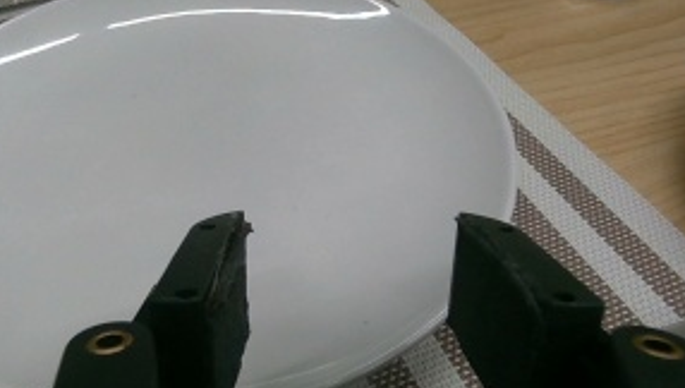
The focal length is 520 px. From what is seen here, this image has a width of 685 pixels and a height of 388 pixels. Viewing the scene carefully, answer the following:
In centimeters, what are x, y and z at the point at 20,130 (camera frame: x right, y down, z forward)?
(-11.3, -2.2, 17.4)

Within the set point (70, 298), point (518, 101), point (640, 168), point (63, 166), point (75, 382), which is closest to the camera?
point (75, 382)

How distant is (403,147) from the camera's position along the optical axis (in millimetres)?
183

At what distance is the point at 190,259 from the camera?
3.10 inches

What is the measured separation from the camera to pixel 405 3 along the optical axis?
0.266m

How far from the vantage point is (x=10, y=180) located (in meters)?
0.158

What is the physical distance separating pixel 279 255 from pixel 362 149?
0.175 ft

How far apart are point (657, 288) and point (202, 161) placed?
5.75 inches

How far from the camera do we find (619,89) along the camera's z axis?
0.749 ft

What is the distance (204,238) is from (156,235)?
0.071m

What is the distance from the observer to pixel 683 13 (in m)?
0.279

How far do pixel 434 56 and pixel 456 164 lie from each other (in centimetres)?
5.4

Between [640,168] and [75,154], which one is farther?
[640,168]

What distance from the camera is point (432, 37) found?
0.692ft

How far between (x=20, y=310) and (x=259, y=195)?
0.246 ft

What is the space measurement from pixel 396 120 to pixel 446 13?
0.098 metres

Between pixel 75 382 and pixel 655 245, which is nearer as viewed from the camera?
pixel 75 382

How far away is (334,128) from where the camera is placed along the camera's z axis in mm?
190

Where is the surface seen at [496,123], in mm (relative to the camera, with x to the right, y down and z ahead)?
(50, -23, 178)

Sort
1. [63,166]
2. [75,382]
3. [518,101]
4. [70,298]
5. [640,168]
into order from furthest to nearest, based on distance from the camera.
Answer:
[518,101] > [640,168] > [63,166] > [70,298] > [75,382]

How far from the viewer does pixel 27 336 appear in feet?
0.394

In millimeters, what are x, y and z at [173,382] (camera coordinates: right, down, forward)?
(-24, 27, 70)

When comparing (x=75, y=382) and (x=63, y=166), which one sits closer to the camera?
(x=75, y=382)
